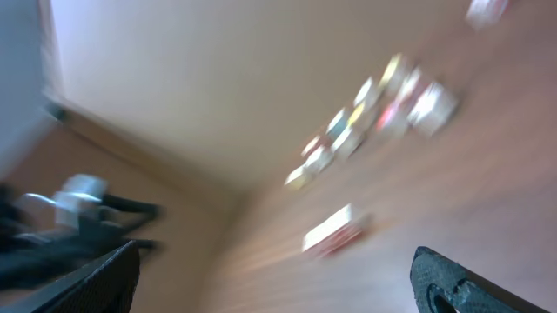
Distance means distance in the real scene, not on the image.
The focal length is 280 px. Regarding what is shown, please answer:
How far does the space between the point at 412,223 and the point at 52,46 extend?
1047mm

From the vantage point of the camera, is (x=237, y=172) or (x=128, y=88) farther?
(x=237, y=172)

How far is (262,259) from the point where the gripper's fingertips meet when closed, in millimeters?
582

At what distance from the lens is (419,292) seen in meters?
0.090

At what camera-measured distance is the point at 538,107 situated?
251 millimetres

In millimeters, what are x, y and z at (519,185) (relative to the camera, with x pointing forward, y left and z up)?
(231, -201, -25)

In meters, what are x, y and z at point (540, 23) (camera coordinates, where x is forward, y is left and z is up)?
(0.298, -0.282, 0.141)

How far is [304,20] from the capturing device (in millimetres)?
572

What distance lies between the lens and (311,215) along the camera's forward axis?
53.7 centimetres

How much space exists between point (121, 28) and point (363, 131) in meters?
0.645

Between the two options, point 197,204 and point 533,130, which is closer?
point 533,130

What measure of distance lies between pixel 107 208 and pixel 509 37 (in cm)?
51.8

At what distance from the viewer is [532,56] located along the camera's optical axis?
28.5 centimetres

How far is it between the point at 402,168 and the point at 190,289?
32.69 inches

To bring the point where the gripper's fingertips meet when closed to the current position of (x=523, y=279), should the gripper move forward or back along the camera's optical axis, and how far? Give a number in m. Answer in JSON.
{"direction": "forward", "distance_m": 0.101}

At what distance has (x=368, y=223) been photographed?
1.232ft

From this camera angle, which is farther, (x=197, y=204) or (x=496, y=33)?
(x=197, y=204)

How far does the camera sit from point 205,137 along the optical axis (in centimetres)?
95.5

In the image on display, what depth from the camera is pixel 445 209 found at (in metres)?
0.280

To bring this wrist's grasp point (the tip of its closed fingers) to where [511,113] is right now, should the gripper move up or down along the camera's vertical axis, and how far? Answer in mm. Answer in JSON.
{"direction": "up", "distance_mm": 76}

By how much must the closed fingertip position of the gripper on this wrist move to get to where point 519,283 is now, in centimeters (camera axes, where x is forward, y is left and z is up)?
(10.2, -17.1, -5.5)

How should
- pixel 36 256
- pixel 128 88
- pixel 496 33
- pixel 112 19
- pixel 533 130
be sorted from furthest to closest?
pixel 128 88 > pixel 112 19 > pixel 496 33 > pixel 36 256 > pixel 533 130

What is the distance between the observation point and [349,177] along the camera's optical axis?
483 millimetres

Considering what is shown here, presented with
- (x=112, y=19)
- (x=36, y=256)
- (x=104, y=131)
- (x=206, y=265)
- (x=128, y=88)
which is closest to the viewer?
(x=36, y=256)

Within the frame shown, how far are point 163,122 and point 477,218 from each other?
918 millimetres

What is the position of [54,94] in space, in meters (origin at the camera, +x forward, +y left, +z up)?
(1.007, 0.797, 0.222)

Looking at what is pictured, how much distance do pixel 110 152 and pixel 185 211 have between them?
350 millimetres
